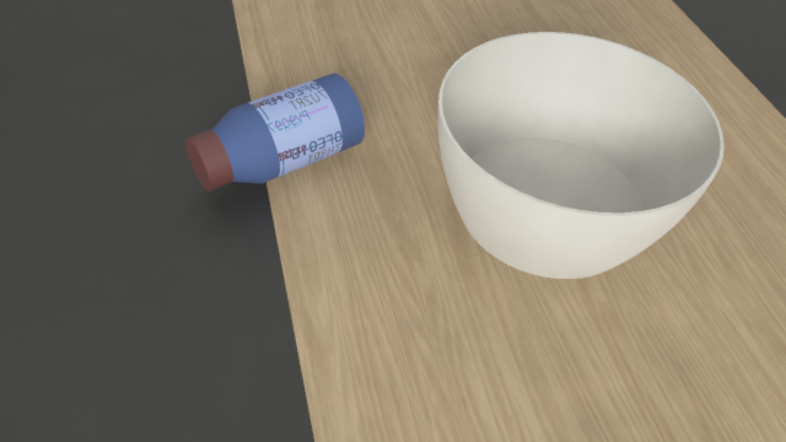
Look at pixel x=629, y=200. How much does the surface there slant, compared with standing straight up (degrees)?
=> 90 deg
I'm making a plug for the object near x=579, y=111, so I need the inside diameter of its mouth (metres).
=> 0.134 metres
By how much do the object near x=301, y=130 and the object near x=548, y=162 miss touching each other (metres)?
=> 0.047 metres
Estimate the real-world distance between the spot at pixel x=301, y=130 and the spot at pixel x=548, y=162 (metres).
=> 0.145 metres
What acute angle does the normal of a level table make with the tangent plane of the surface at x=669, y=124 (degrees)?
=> 11 deg
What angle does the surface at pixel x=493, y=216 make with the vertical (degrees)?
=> 12 deg
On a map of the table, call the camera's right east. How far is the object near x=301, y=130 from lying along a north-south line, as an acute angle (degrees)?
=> 52 deg
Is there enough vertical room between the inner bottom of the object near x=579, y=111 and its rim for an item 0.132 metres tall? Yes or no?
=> no
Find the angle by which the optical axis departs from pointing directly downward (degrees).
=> 42 deg
